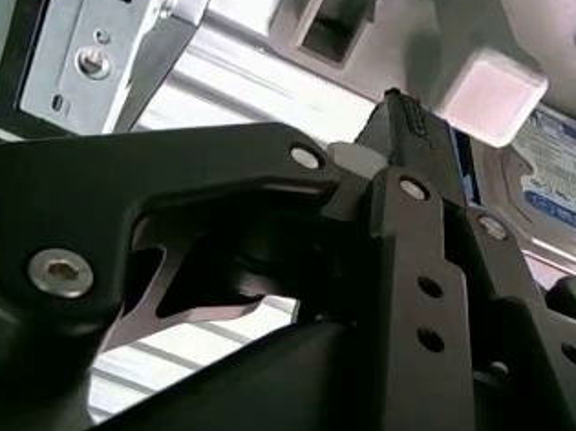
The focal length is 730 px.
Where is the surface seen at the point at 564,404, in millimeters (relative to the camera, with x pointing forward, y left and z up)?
(81, -32, -22)

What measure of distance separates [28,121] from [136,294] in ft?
0.462

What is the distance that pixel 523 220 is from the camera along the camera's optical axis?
25.5 cm

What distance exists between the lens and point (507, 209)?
0.256 meters

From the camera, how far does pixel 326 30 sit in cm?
33.9

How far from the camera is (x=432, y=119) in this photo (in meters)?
0.158

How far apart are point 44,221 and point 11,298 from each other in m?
0.012

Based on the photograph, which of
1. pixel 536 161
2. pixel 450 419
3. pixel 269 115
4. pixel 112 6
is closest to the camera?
pixel 450 419

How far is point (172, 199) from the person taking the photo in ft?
0.309

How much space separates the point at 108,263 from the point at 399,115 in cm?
8.8

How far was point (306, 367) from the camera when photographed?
0.082m

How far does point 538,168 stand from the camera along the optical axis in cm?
29.3

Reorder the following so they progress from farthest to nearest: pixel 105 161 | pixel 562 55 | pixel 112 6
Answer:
pixel 562 55 → pixel 112 6 → pixel 105 161

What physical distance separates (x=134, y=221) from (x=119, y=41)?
0.406 ft

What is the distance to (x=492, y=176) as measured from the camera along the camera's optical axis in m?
0.271

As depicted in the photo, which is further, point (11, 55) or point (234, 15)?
point (234, 15)

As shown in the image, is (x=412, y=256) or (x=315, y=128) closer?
(x=412, y=256)

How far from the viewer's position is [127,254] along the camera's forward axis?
8.3cm

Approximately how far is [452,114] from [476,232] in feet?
0.382

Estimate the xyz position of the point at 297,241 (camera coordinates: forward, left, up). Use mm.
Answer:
(111, -2, -4)

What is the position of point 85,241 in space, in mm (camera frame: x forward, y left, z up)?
(81, 22, -3)

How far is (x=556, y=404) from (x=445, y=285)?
21 mm

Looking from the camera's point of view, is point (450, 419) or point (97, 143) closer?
point (450, 419)
